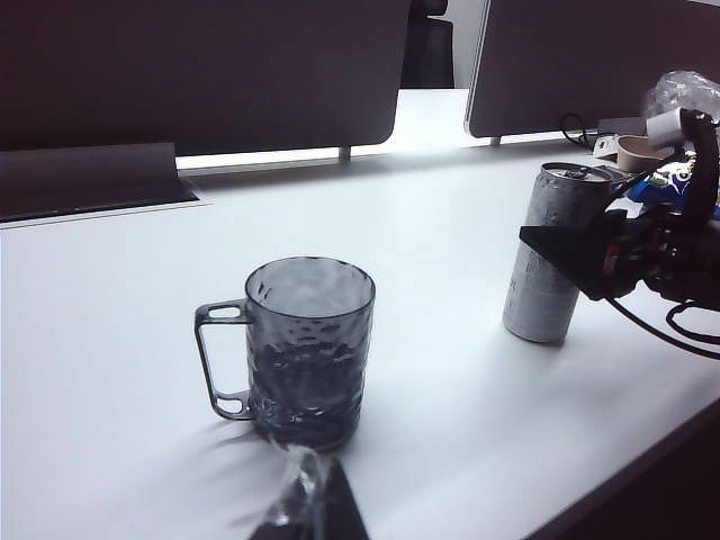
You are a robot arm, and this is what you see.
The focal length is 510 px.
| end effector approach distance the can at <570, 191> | 0.294 m |
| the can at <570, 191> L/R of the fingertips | right |
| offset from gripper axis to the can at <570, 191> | 0.154 m to the right, 0.052 m down |
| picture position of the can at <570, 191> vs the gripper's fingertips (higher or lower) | higher |
